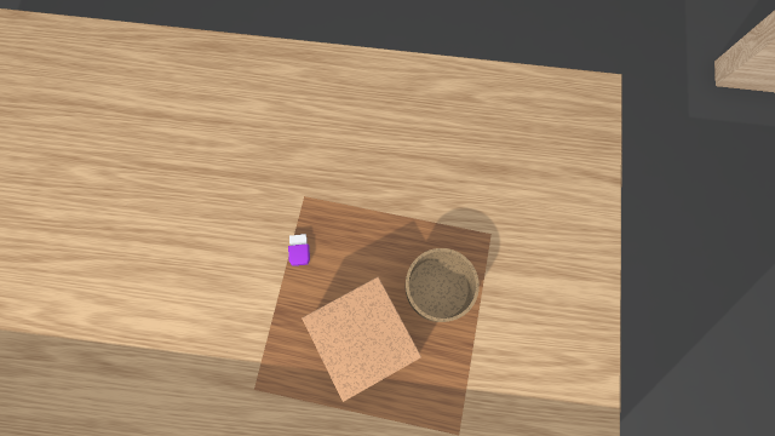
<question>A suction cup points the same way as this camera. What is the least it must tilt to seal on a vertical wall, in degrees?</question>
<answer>Roughly 76°.</answer>
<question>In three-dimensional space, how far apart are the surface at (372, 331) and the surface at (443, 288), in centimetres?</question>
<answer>Roughly 13.2 centimetres.</answer>
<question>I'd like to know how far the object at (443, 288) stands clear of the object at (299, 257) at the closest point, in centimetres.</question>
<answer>Roughly 13.6 centimetres.</answer>
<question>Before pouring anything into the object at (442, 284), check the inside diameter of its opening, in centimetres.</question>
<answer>Roughly 8.5 centimetres.</answer>
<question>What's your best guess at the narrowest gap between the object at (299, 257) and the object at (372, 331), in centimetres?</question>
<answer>Roughly 6.9 centimetres.</answer>
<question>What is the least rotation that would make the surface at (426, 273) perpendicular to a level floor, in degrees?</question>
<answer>Roughly 90°.</answer>
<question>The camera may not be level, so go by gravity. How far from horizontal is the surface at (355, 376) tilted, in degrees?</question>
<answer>Roughly 0°.</answer>
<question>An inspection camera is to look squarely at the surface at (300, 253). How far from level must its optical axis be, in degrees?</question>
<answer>Roughly 88°.</answer>
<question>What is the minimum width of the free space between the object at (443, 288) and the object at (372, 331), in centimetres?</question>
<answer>Roughly 2.1 centimetres.</answer>
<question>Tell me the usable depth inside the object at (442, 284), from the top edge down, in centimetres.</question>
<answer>Roughly 5.2 centimetres.</answer>
